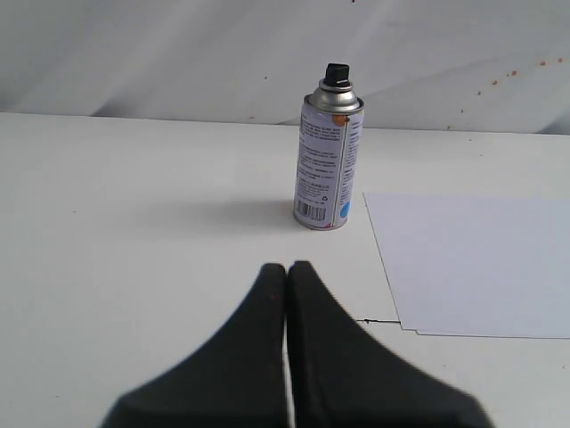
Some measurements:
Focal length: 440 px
Give the depth of the paper relative to the camera. Report lengths in centimeters. Digits only.
Answer:
42.7
Would a ruler show the spray can as wider than 2.3 cm? (Y/N)
Answer:
Y
How far does the spray can lie from the point of view of this shot (centimeters)? Digits only.
Answer:
41.8
